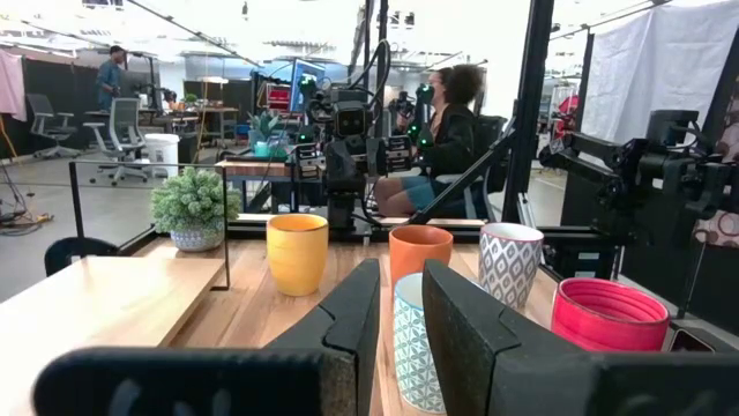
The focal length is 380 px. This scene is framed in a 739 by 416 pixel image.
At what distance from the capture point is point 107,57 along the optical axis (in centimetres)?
457.7

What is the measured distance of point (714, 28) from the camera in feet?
6.68

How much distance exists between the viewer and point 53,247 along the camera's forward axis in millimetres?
573

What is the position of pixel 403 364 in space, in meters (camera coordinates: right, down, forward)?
(0.028, 0.138, 0.336)

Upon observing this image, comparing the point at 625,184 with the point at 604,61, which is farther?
the point at 604,61

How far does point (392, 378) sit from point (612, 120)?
2845 mm

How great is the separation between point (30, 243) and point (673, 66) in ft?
15.43

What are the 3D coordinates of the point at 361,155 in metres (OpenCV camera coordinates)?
(-0.016, -0.089, 0.598)

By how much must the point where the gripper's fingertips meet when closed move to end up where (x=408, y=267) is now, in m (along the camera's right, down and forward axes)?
(0.038, 0.056, 0.391)

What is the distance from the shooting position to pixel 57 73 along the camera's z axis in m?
4.61

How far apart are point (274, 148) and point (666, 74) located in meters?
2.39

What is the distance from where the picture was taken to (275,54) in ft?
14.94

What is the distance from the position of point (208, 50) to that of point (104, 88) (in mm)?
1352

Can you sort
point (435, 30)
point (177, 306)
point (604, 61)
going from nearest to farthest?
point (177, 306), point (604, 61), point (435, 30)

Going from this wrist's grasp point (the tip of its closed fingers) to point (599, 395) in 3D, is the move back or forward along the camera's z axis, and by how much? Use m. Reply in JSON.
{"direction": "back", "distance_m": 0.071}

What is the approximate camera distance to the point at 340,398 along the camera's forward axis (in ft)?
0.12

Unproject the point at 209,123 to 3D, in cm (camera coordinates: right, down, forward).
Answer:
(-208.4, -113.4, 477.9)

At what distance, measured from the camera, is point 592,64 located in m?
2.79

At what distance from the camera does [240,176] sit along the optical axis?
1.75 metres

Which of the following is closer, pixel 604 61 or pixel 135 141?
pixel 604 61

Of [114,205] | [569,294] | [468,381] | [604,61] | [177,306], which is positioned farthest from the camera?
[114,205]

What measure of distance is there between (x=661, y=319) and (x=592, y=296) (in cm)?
6.6

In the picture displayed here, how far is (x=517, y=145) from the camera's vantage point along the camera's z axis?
0.75 m

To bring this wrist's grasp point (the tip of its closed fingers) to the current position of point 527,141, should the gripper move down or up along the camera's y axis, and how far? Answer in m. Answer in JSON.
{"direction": "up", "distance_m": 0.160}

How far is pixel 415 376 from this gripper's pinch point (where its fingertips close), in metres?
0.25

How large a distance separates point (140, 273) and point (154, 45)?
518.6 cm
